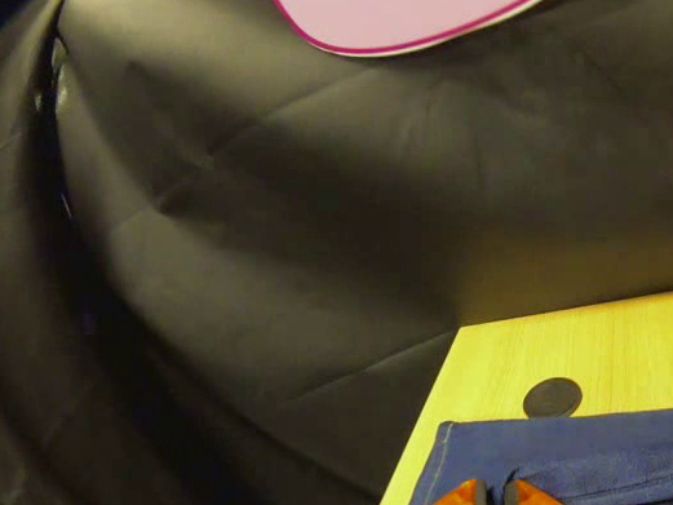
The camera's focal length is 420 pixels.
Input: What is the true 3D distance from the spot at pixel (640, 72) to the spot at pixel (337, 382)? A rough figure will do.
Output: 51 cm
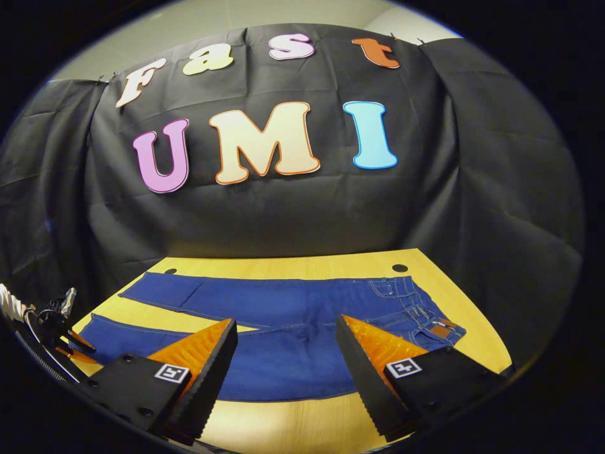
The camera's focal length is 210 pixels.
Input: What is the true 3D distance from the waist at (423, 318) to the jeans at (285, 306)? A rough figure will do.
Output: 35 cm
